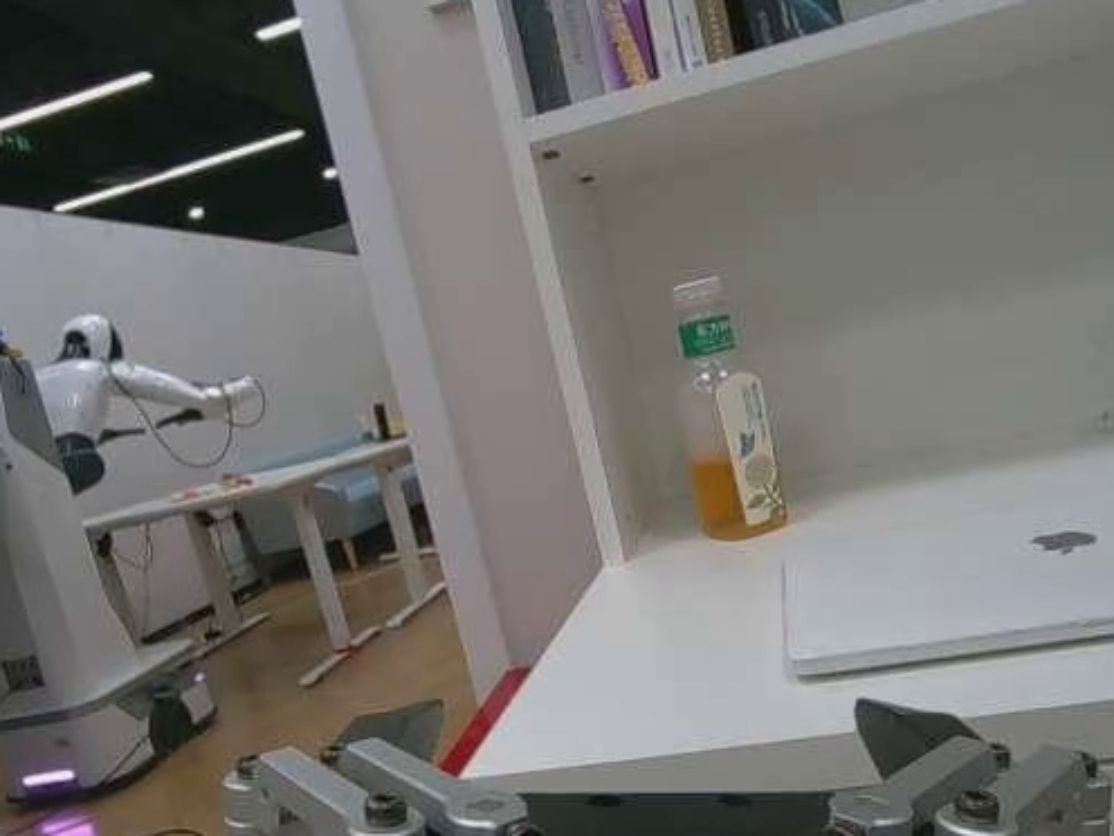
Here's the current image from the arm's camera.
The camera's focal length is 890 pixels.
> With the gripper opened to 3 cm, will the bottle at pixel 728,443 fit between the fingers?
Nope
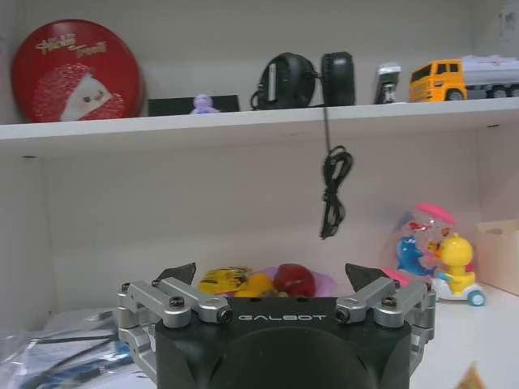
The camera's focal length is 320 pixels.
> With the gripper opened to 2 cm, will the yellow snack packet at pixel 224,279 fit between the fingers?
Nope
